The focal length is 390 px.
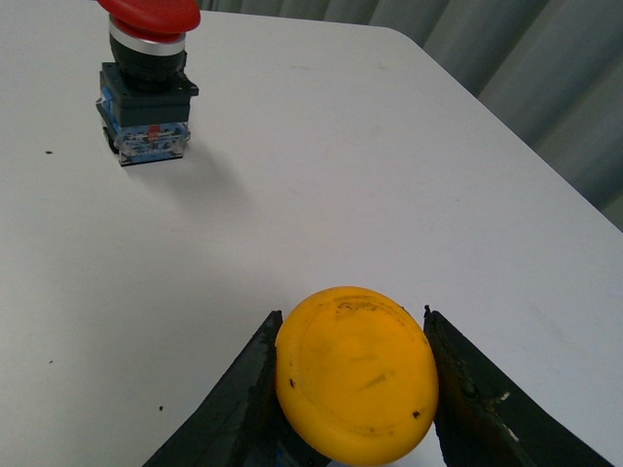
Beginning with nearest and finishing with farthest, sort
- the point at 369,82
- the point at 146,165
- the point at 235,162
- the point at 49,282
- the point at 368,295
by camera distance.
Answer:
the point at 368,295 → the point at 49,282 → the point at 146,165 → the point at 235,162 → the point at 369,82

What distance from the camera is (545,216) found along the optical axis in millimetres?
326

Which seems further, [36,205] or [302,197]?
[302,197]

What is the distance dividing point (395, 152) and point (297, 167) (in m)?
0.10

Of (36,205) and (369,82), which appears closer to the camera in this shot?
(36,205)

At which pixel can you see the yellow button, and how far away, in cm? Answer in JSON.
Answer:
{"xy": [355, 374], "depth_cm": 7.6}

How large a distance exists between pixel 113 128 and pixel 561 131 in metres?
0.56

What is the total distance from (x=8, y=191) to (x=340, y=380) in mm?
167

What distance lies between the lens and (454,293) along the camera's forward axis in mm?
227

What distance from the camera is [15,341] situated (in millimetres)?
131

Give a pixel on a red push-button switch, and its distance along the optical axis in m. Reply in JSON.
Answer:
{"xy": [147, 82], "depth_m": 0.167}

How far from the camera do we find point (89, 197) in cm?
17.5

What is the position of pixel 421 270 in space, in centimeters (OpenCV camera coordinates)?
(6.5, 1.9, 22.8)

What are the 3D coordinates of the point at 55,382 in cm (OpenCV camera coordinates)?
(-8.6, 4.8, 12.8)

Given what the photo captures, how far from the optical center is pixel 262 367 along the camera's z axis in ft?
0.25

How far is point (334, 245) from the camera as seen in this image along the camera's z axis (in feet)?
0.70

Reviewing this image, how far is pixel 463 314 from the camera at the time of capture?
0.720ft

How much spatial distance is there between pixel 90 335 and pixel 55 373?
0.02 metres

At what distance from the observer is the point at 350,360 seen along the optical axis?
78 millimetres
